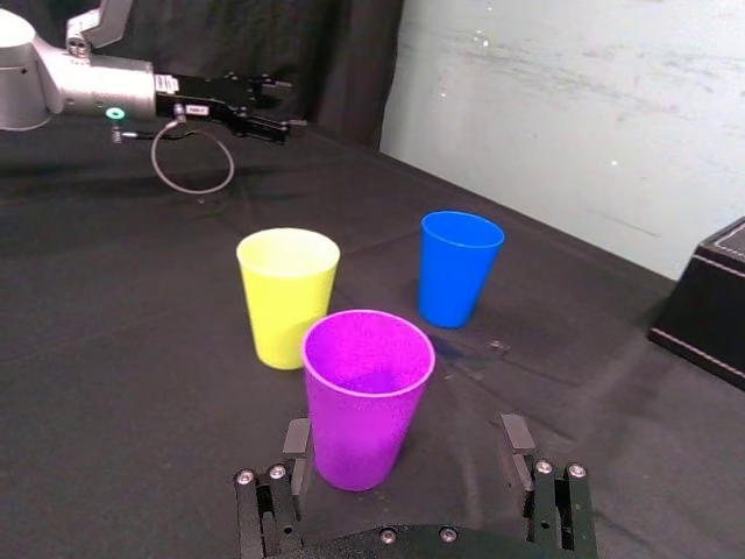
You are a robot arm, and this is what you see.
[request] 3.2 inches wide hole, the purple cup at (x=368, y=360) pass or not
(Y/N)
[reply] Y
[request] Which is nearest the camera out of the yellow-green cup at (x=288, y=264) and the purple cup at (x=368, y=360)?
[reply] purple cup
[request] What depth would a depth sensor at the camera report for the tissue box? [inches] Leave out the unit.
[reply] 14.4
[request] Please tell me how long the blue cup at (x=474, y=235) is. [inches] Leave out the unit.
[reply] 3.7
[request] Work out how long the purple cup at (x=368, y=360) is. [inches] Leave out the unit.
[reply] 3.6
